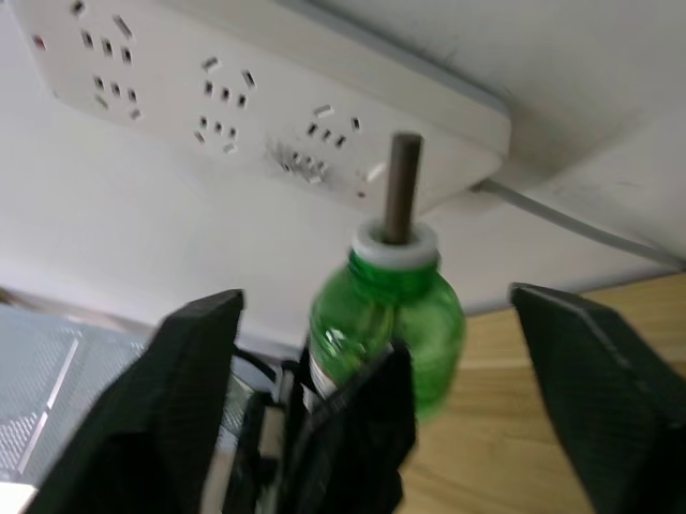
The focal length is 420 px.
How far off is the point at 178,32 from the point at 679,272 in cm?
30.1

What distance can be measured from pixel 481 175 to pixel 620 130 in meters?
0.058

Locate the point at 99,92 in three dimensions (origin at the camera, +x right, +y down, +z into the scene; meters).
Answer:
(-0.109, -0.074, 0.185)

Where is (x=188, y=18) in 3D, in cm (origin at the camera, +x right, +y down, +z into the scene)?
(-5.2, -8.1, 13.9)

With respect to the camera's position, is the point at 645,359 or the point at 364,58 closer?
the point at 645,359

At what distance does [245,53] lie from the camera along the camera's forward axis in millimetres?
148

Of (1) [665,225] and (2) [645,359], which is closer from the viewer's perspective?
(2) [645,359]

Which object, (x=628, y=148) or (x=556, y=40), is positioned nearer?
(x=556, y=40)

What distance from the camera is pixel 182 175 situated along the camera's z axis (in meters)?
0.298

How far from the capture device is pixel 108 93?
0.605 ft

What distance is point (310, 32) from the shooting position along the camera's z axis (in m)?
0.136

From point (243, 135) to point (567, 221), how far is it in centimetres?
19.1

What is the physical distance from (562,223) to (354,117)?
0.155 m

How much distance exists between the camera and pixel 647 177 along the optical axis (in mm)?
197

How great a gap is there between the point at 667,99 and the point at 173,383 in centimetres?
19.1

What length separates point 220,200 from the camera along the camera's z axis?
32.9cm

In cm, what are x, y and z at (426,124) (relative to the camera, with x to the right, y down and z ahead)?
(3.3, -5.3, 16.6)

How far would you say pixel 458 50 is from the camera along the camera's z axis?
0.158 metres

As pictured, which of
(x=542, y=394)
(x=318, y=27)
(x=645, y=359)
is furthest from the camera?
(x=318, y=27)

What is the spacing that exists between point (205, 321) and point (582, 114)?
6.76 inches

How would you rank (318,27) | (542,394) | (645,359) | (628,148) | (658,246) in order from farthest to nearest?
(658,246)
(628,148)
(318,27)
(542,394)
(645,359)

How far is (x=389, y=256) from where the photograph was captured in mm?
100

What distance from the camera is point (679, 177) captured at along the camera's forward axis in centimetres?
19.1
